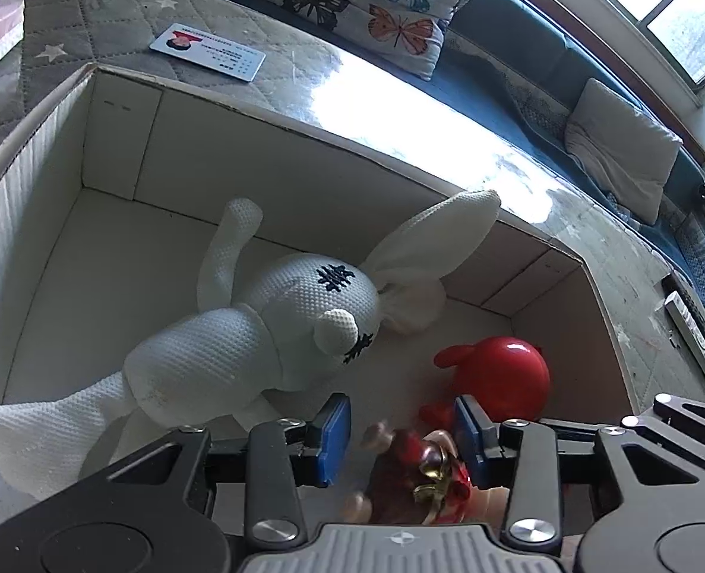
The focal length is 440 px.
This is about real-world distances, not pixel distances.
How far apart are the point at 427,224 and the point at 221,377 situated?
0.105 m

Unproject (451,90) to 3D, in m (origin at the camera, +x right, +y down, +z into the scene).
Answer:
(0.308, -0.642, 1.310)

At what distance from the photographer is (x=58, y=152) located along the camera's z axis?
0.134 m

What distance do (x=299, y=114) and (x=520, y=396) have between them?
0.236 meters

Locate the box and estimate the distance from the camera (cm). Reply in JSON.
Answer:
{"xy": [322, 169], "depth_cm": 18.5}

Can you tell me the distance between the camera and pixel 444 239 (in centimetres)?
19.1

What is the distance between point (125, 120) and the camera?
0.506ft

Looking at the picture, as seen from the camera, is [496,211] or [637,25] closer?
[496,211]

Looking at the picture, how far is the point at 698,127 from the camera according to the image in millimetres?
1996

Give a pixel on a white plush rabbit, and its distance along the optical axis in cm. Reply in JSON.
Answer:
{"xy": [259, 320], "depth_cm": 14.8}

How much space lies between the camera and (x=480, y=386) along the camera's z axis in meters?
0.190

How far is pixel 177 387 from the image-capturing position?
131 mm

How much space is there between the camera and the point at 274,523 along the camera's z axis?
62mm

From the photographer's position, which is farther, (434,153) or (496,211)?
(434,153)

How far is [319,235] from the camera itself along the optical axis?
0.214m

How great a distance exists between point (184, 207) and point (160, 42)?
17.5 cm

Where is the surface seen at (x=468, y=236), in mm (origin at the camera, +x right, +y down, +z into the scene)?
(52, -23, 195)

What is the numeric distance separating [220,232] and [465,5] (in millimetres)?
1629

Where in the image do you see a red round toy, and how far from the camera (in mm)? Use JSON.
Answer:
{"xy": [502, 368], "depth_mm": 189}

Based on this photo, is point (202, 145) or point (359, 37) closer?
point (202, 145)
